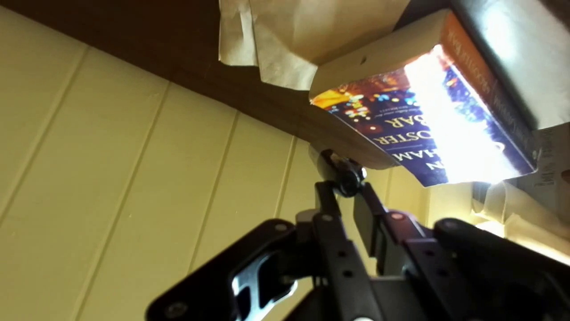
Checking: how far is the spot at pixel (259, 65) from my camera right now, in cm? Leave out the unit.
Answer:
28.5
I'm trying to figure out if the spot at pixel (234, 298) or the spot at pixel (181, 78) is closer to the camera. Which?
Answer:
spot at pixel (234, 298)
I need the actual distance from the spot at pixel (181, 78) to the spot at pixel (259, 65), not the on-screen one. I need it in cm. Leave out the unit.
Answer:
10.9
